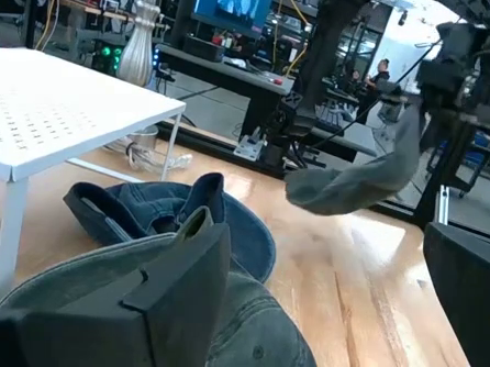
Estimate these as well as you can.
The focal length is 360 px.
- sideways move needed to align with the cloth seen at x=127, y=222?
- Maybe 17.6 centimeters to the left.
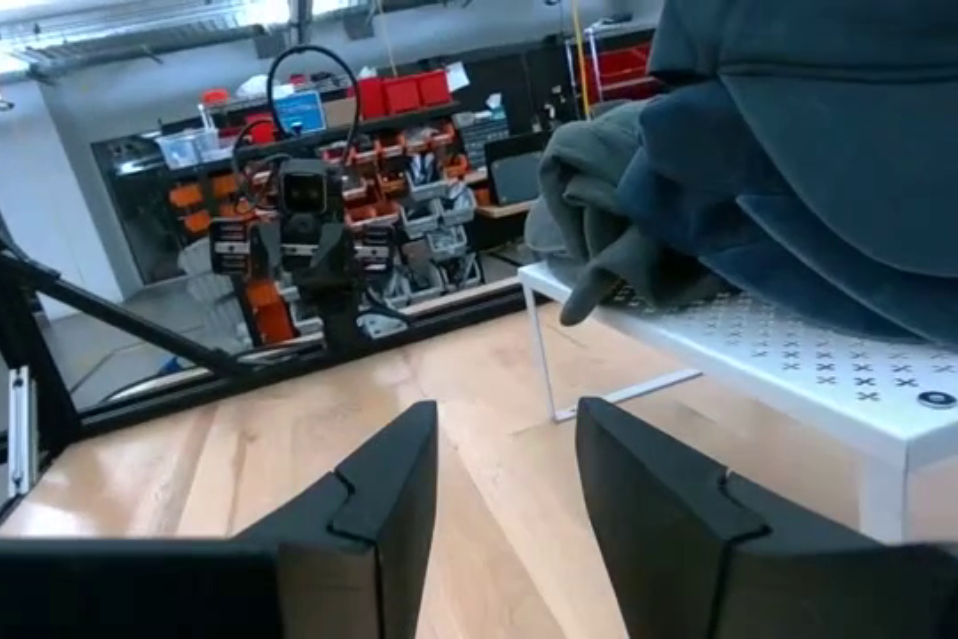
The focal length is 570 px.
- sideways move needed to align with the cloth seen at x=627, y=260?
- Maybe 7.8 centimeters to the right.
